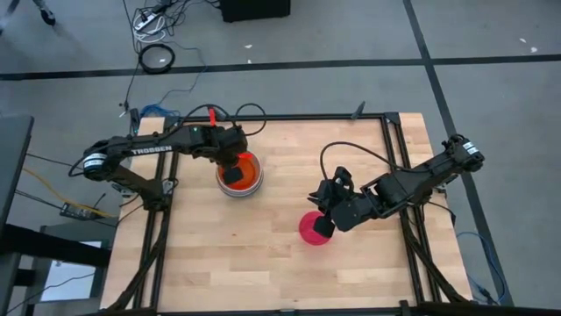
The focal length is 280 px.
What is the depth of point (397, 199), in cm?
57.9
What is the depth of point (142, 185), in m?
0.85
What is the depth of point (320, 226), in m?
0.68
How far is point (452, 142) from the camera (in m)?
0.68
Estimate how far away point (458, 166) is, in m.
0.63
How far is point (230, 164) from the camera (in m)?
0.88
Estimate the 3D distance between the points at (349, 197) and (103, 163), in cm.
58.7
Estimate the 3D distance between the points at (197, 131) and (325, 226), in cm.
40.0
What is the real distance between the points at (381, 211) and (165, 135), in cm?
54.3
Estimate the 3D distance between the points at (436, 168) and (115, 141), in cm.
73.6
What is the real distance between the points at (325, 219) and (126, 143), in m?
0.51
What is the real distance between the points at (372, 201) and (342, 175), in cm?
13.8
